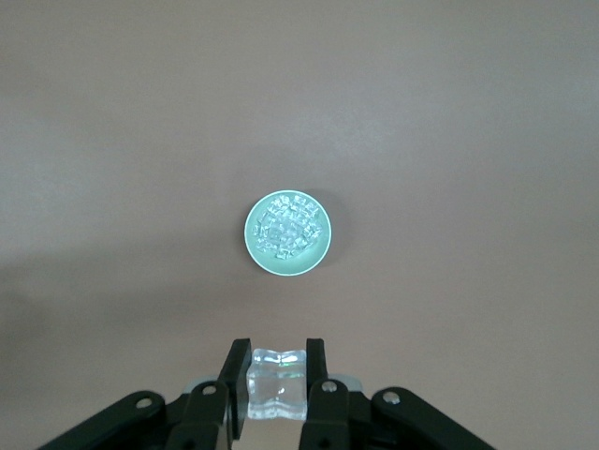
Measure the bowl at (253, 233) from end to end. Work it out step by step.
True size ≈ 13.7 cm
Opposite edges: (244, 233), (331, 233)
Apparent size = 331 - 244 = 87 px
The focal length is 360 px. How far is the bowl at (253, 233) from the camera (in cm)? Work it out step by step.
Distance = focal length · true size / apparent size = 360 · 13.7 / 87 = 56.7 cm
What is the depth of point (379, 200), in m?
0.613
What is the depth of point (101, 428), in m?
0.097
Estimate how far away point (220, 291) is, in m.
0.625
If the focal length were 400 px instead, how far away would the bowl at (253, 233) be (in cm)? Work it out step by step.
Distance = focal length · true size / apparent size = 400 · 13.7 / 87 = 63.0 cm
